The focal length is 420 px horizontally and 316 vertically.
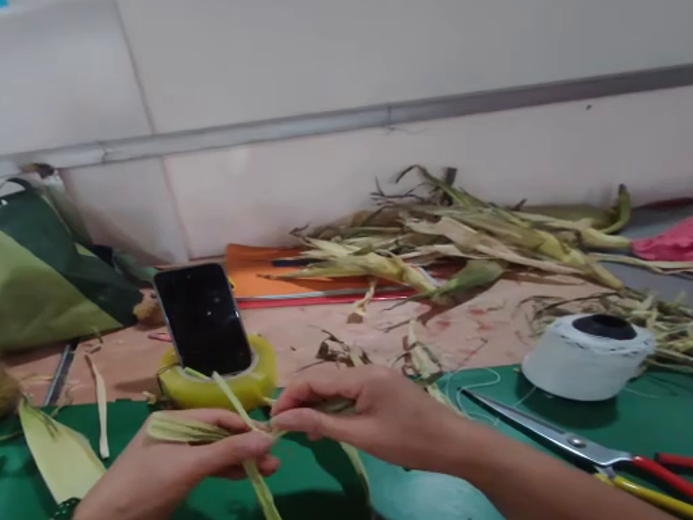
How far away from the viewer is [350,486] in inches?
12.52

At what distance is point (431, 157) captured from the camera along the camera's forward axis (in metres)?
0.756

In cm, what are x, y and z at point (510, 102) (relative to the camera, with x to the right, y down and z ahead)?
(20.8, -28.6, 73.6)

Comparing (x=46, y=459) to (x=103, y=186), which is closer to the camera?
(x=46, y=459)

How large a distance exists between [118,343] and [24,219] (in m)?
0.232

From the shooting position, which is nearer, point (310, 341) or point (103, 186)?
point (310, 341)

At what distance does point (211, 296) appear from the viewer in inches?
15.83

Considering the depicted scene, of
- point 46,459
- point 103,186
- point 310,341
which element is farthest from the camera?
point 103,186

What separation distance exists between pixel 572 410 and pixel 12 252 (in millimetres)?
593

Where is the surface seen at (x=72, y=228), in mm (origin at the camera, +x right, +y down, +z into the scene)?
(-420, -72, 579)

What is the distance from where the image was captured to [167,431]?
22.7 centimetres

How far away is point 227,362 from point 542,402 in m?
0.296

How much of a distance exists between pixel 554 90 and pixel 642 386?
0.543 m

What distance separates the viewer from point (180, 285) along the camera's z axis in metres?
0.391

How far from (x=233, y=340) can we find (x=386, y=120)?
463mm

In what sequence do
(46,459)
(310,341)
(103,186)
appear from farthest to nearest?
(103,186), (310,341), (46,459)

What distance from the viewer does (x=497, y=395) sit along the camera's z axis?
1.439ft

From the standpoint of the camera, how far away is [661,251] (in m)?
0.738

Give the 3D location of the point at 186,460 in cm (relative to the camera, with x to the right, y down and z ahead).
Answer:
(-8.9, 15.3, 21.0)

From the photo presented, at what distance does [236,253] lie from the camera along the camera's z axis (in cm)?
73.3

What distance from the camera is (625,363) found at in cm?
41.8

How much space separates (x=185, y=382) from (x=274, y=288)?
265 millimetres
